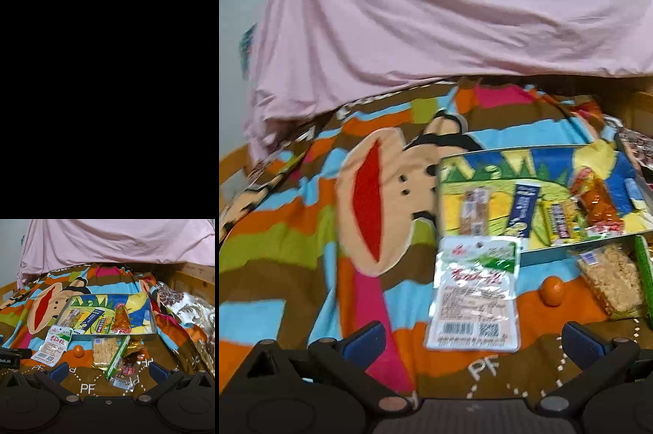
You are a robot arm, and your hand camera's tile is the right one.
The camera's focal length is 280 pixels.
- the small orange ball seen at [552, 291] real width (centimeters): 3.1
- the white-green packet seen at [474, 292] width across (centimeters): 9.6
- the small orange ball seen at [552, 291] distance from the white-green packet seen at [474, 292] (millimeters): 92
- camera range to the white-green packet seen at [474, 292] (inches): 12.8
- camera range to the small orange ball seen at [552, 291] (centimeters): 30.4
